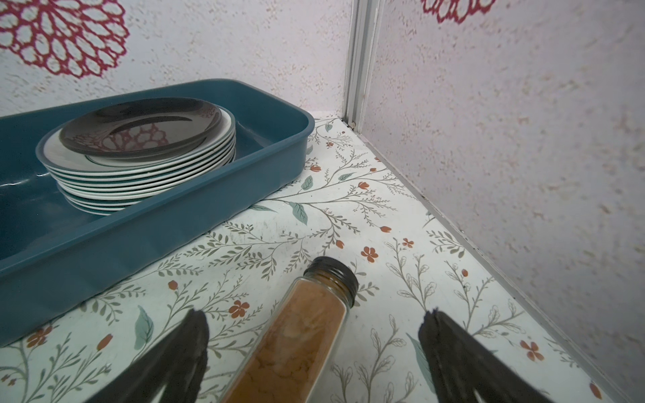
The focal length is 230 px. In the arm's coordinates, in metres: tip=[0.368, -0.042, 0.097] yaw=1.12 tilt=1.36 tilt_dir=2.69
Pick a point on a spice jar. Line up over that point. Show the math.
Spice jar: at (306, 335)
Where the gripper would land: (316, 365)
Error right in the picture ~ -0.005 m
Error up in the picture ~ 0.013 m
Picture right, in the arm's axes = (cos(yaw), sin(yaw)) = (cos(1.12), sin(1.12)) = (0.436, 0.900)
Picture up, in the arm's axes = (-sin(yaw), cos(yaw)) = (-0.900, 0.436)
Move = error right * picture right + error up * picture up = -0.005 * (0.436, 0.900) + 0.013 * (-0.900, 0.436) = (-0.014, 0.001) m
New position = tip + move = (0.368, -0.042) + (-0.014, 0.001) = (0.354, -0.041) m
Distance to move = sqrt((-0.014)**2 + 0.001**2) = 0.014 m
Lined up before moving (within 0.02 m)? 0.014 < 0.02, so yes
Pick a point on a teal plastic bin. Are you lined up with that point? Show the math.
Teal plastic bin: at (139, 237)
Where the gripper would land: (316, 365)
Error right in the picture ~ -0.135 m
Error up in the picture ~ 0.075 m
Picture right, in the arm's axes = (cos(yaw), sin(yaw)) = (cos(1.12), sin(1.12)) = (0.436, 0.900)
Picture up, in the arm's axes = (-sin(yaw), cos(yaw)) = (-0.900, 0.436)
Move = error right * picture right + error up * picture up = -0.135 * (0.436, 0.900) + 0.075 * (-0.900, 0.436) = (-0.126, -0.089) m
New position = tip + move = (0.368, -0.042) + (-0.126, -0.089) = (0.242, -0.131) m
Distance to move = sqrt((-0.126)**2 + (-0.089)**2) = 0.154 m
Lined up (within 0.02 m)? 0.154 >= 0.02, so no
